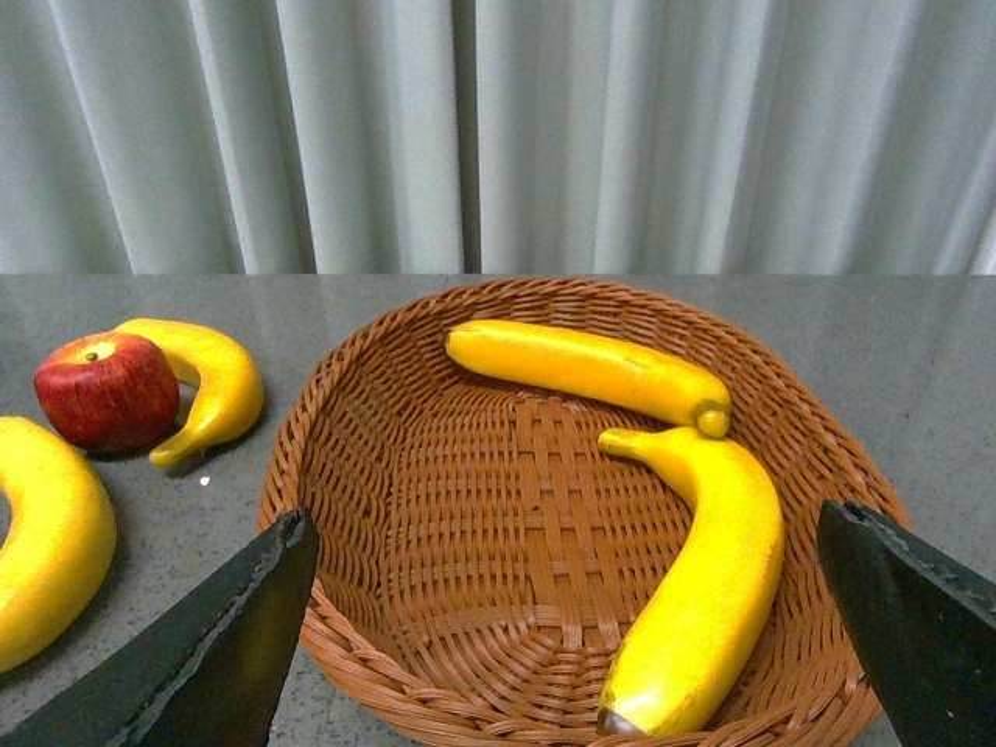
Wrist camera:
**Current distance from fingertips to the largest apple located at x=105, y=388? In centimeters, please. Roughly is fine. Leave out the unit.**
33

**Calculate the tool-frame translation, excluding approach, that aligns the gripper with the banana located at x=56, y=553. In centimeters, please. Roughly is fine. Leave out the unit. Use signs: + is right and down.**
[-20, 13]

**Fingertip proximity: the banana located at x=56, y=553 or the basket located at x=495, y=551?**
basket

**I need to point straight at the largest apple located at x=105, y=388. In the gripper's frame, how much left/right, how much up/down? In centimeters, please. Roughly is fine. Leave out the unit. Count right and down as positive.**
[-23, 10]

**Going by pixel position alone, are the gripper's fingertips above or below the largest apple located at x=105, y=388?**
below

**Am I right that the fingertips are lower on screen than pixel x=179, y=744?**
no

